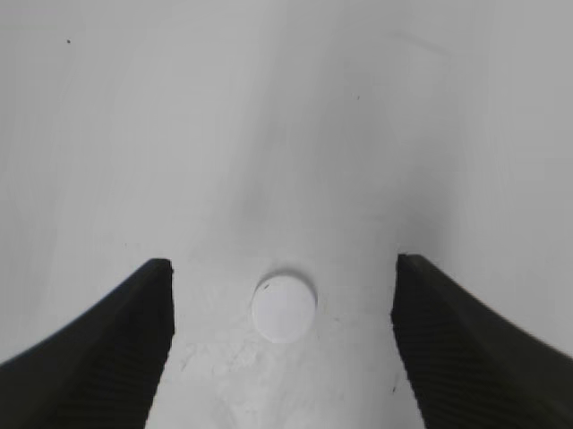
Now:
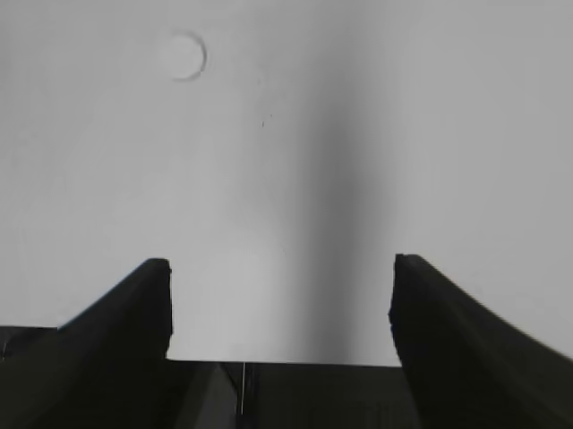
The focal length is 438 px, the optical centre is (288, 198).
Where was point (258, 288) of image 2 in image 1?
out of view
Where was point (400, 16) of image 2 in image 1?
out of view
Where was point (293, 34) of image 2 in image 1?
hidden
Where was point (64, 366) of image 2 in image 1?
on the gripper
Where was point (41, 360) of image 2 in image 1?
on the gripper
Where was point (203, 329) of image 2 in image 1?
out of view
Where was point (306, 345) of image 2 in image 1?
out of view
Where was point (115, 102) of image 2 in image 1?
hidden
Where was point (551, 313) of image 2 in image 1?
out of view
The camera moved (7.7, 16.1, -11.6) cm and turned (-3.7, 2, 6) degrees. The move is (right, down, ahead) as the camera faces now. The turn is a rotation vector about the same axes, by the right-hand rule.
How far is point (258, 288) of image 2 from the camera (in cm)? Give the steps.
Match in image 1: out of view, so can't triangulate
Depth ≈ 37.9 cm
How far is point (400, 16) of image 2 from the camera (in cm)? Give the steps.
Match in image 1: out of view, so can't triangulate
Depth ≈ 38.3 cm
